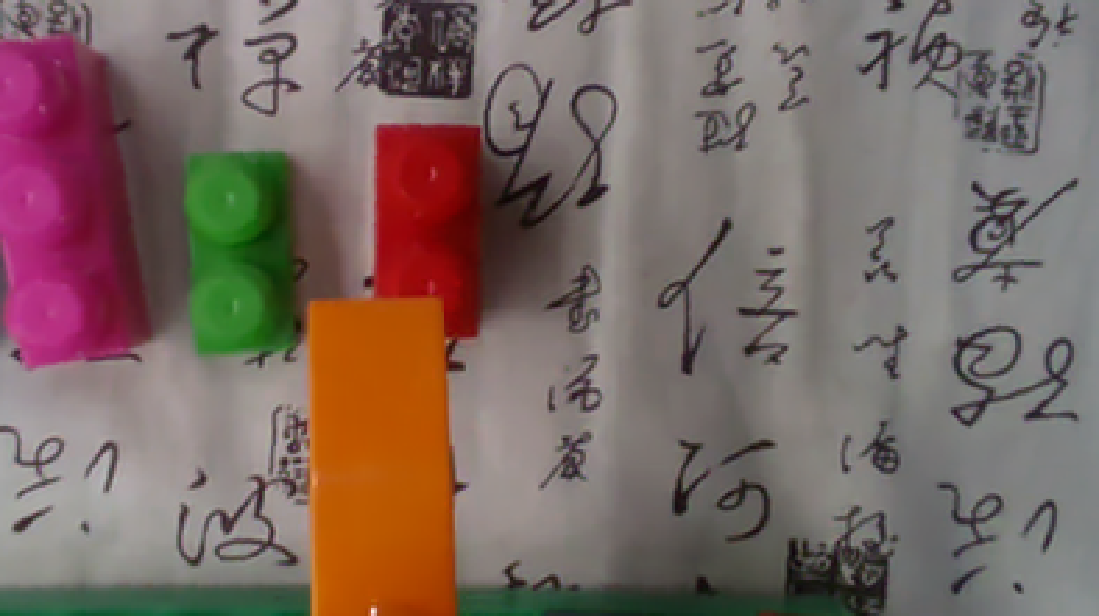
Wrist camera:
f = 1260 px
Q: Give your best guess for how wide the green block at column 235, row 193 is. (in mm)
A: 30 millimetres
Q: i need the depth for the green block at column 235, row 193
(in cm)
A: 36.6 centimetres
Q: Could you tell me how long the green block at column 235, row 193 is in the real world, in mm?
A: 58 millimetres
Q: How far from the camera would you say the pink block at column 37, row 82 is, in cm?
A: 34.5 centimetres
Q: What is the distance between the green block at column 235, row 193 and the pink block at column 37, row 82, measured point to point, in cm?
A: 6.2 centimetres
